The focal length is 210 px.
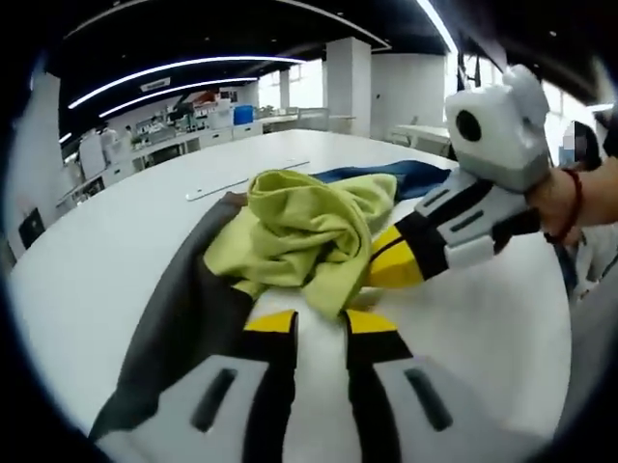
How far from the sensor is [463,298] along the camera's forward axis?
13.9cm

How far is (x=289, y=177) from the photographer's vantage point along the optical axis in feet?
0.50

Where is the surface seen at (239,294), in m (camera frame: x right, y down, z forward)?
(-0.060, 0.052, 0.143)

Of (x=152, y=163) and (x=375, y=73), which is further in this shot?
(x=375, y=73)

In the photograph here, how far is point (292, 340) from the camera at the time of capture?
0.259 feet

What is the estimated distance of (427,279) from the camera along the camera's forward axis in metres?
0.11

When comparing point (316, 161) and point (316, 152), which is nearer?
point (316, 161)

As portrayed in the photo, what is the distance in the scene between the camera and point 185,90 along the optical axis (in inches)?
167.91

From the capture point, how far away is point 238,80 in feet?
16.89

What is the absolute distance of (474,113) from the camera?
0.08 m

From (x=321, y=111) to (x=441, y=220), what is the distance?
2.79 m

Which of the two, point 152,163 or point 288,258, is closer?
point 288,258

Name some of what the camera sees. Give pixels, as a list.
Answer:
- thin red band (575,204)

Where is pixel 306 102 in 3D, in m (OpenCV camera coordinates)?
(-0.339, -3.591, 5.109)

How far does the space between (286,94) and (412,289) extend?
22.761ft

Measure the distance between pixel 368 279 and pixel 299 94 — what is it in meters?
6.45

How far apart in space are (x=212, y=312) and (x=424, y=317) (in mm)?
159

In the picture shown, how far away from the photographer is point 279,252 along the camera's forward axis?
0.490 feet
